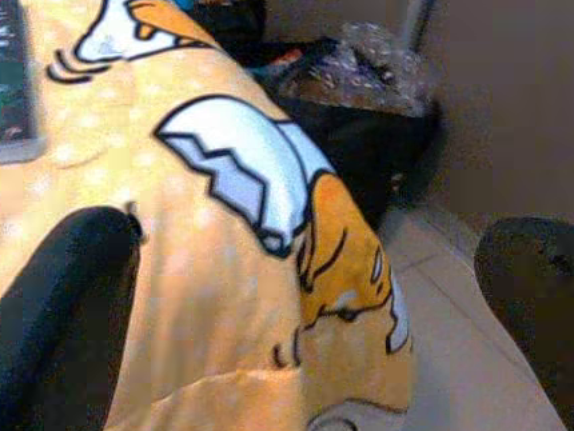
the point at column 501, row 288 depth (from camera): 10 cm
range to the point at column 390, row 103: 102 cm
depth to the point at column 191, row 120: 35 cm
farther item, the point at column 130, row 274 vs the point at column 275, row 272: the point at column 275, row 272
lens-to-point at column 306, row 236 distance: 36 cm
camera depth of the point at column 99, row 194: 30 cm
